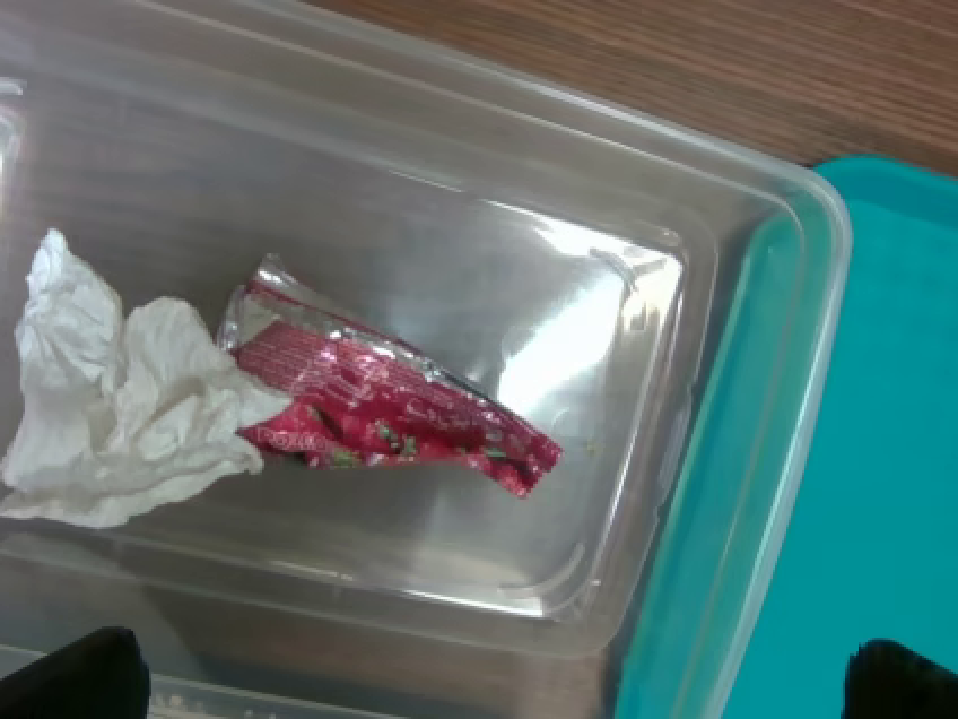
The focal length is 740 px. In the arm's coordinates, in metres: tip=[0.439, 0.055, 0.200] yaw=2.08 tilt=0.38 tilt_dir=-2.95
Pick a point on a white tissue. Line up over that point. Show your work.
White tissue: pixel (143, 399)
Spot straight below the gripper: (436, 459)
Gap right in the picture ~ -0.096 m
Gap up in the picture ~ 0.023 m
Picture right, in the arm's axes = (cos(yaw), sin(yaw)) = (cos(2.08), sin(2.08)) = (-0.487, 0.873)
Picture up, in the arm's axes = (-sin(yaw), cos(yaw)) = (-0.873, -0.487)
Move = gap right * picture right + gap up * picture up = -0.096 * (-0.487, 0.873) + 0.023 * (-0.873, -0.487) = (0.027, -0.095) m
Goal = tip + move = (0.439, 0.055) + (0.027, -0.095) = (0.466, -0.040) m
Distance to move = sqrt(0.027**2 + (-0.095)**2) = 0.099 m
Already lined up (within 0.02 m)? 0.099 >= 0.02, so no
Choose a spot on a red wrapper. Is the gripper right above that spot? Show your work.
Red wrapper: pixel (385, 410)
Spot straight below the gripper: (436, 459)
Gap right in the picture ~ -0.018 m
Gap up in the picture ~ 0.018 m
Picture right, in the arm's axes = (cos(yaw), sin(yaw)) = (cos(2.08), sin(2.08)) = (-0.487, 0.873)
Picture up, in the arm's axes = (-sin(yaw), cos(yaw)) = (-0.873, -0.487)
Move = gap right * picture right + gap up * picture up = -0.018 * (-0.487, 0.873) + 0.018 * (-0.873, -0.487) = (-0.007, -0.024) m
Goal = tip + move = (0.439, 0.055) + (-0.007, -0.024) = (0.432, 0.031) m
Distance to move = sqrt((-0.007)**2 + (-0.024)**2) = 0.025 m
Lined up (within 0.02 m)? 0.025 >= 0.02, so no
